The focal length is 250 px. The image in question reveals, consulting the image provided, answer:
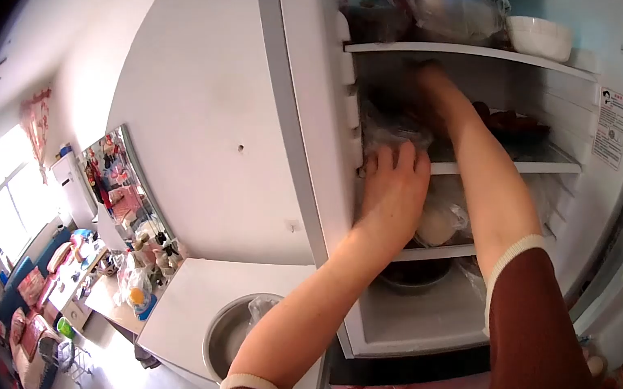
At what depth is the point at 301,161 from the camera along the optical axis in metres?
0.245

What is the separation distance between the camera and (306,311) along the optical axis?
0.778 ft

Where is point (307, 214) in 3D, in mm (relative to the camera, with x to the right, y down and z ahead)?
(-4, 22, 278)

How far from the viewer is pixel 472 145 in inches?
10.39

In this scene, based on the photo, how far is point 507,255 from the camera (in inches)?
7.42

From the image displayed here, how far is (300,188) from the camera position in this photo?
262 millimetres

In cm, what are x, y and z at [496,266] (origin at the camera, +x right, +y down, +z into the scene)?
(18.7, 7.2, 19.6)

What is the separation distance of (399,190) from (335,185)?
77 millimetres

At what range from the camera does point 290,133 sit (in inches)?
9.13

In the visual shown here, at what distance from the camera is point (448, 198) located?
0.363 m

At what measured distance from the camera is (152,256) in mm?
1216

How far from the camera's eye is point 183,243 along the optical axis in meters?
1.131

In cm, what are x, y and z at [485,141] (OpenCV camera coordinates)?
(21.1, -7.0, 25.0)
